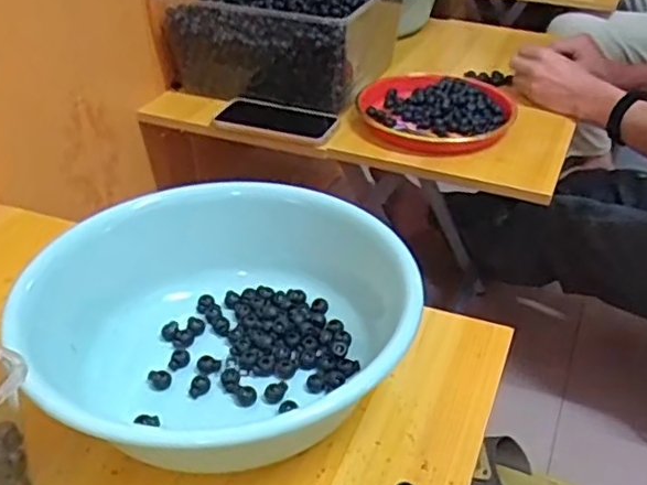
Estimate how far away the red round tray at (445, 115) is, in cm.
95.1
